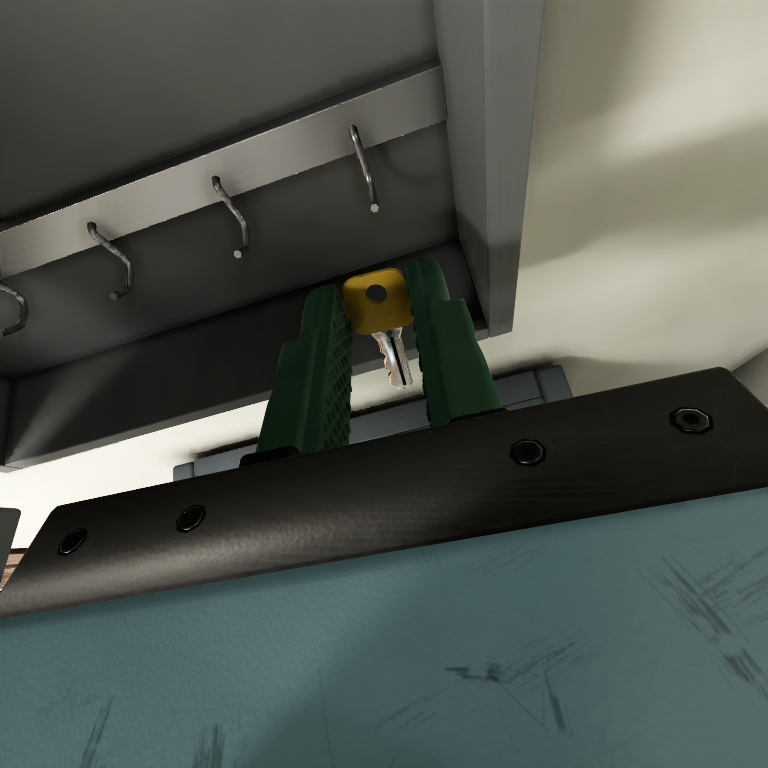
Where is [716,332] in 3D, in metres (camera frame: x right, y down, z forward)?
(0.383, -0.059, 0.507)

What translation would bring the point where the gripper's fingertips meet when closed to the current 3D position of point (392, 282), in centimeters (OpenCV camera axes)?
(0.5, -0.4, -0.6)

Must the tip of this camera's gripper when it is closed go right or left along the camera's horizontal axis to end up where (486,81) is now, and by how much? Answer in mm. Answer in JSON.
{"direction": "right", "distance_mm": 24}

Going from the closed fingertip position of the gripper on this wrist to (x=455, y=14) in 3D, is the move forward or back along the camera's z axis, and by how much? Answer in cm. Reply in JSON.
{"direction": "back", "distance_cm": 4.7}

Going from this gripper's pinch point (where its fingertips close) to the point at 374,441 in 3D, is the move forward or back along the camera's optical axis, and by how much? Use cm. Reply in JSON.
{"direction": "back", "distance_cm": 8.1}

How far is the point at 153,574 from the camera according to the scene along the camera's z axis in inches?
2.39

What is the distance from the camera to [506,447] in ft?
0.200

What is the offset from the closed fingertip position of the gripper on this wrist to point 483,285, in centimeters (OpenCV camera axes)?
(4.4, -1.2, 3.4)

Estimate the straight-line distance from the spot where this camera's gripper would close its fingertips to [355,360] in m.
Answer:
0.071

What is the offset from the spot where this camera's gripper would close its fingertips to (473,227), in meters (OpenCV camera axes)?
(0.036, -0.030, 0.017)

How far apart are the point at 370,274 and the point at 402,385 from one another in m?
0.048

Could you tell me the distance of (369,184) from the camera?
16.6 centimetres

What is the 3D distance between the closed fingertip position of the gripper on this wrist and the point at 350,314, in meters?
0.011

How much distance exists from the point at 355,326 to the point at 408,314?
0.019 meters

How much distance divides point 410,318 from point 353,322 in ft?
0.065

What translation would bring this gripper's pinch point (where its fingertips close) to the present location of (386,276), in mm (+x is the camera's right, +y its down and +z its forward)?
(3, -6, -8)

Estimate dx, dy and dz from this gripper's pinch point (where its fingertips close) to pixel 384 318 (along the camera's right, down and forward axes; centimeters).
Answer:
(0.2, 0.6, 0.2)

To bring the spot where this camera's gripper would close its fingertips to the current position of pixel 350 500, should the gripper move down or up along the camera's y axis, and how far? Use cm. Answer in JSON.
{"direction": "down", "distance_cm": 4.5}

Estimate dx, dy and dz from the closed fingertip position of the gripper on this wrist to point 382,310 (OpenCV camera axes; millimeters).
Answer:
(2, 4, 0)

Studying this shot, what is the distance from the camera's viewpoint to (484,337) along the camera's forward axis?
0.216 metres
